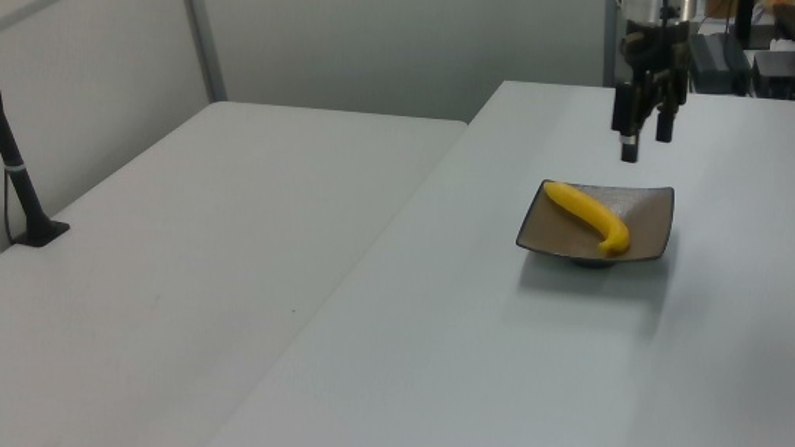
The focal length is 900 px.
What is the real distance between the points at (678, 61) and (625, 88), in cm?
7.4
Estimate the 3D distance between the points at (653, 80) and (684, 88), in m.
0.094
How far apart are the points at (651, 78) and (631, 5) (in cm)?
9.2
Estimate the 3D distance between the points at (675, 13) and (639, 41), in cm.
5.6
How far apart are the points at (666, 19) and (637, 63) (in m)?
0.064
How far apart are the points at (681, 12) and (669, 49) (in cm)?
4.4
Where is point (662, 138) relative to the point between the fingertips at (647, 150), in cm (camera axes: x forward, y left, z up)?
2.8, -2.6, 2.1
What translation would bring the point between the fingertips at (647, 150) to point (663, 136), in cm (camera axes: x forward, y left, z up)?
2.5, -2.7, 2.5
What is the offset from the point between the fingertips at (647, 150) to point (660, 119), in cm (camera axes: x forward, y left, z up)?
1.7, -2.1, 4.5
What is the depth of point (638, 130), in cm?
111.6
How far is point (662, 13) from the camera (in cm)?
104.8
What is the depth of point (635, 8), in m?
1.060
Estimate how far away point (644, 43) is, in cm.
107.9
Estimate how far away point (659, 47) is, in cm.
107.4
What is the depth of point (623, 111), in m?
1.095
